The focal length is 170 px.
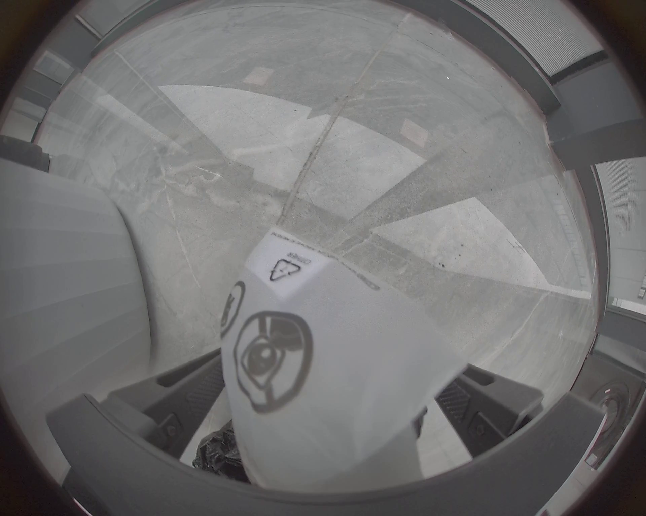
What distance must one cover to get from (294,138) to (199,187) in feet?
0.24

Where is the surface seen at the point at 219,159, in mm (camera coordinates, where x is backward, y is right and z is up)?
(-99, -69, 68)

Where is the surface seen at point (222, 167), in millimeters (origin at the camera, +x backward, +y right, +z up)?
(-100, -66, 62)

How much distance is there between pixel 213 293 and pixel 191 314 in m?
0.02

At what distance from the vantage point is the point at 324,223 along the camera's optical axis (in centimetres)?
10.8

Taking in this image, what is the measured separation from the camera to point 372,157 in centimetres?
11.0

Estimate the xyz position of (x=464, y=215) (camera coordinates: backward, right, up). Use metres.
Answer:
(-0.114, 0.115, 0.036)

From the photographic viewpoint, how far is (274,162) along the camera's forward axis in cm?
10.4

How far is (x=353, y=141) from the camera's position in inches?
4.29

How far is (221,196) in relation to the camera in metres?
0.10

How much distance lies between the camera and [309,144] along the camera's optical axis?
0.348ft

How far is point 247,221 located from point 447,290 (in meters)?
0.15

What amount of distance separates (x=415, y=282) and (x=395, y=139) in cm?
10.7

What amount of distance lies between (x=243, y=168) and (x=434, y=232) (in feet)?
0.46

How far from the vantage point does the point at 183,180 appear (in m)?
0.10

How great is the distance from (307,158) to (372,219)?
59 mm

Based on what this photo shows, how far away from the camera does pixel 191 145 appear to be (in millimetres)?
95

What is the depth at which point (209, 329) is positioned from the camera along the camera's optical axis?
0.10 metres
